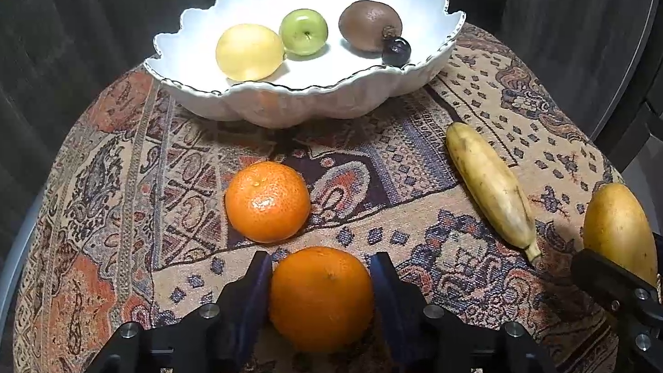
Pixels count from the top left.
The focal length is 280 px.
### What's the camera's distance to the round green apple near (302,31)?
231 mm

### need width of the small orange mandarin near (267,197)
45 mm

